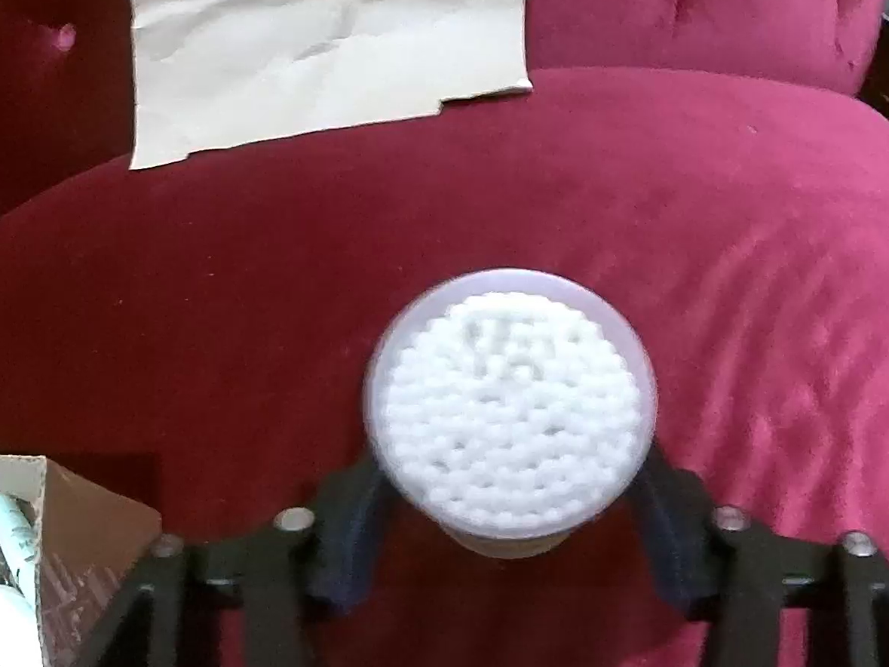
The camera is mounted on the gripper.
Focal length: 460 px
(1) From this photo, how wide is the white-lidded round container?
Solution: Approximately 5.6 cm.
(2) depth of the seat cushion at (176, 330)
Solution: Approximately 17.9 cm.
